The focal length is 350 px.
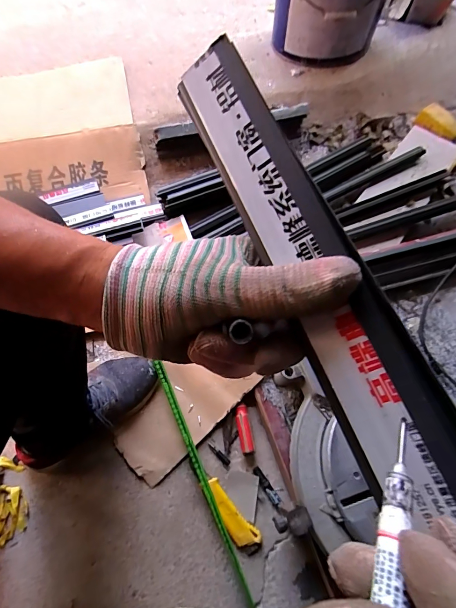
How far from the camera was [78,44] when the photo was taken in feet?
3.123

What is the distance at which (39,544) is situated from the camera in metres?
0.581

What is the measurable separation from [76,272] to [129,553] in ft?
1.968

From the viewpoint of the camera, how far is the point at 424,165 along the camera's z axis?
914mm

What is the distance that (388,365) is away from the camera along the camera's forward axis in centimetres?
17.6

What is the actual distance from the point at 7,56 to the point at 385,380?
1262 mm

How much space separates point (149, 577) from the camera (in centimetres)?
58.8

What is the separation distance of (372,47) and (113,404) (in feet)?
3.656

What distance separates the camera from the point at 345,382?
0.184 meters

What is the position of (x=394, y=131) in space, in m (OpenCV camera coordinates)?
(0.419, -0.447, 0.974)

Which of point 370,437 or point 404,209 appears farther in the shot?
point 404,209

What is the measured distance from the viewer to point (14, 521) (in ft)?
1.912

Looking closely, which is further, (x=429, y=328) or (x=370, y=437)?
(x=429, y=328)

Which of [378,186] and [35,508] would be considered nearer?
[35,508]

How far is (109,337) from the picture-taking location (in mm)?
214

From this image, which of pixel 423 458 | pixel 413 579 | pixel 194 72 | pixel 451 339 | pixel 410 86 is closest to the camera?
pixel 413 579

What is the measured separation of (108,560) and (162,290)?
0.623m

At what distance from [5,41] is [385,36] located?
3.579ft

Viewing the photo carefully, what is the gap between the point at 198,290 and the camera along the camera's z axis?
18.1cm

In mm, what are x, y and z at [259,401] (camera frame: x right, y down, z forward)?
(50, 180, 674)

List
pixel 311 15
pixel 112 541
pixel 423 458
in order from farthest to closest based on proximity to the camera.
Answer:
pixel 311 15 → pixel 112 541 → pixel 423 458

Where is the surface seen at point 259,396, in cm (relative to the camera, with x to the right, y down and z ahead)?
(5.1, 17.1, 67.6)

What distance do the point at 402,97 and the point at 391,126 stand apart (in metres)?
0.092
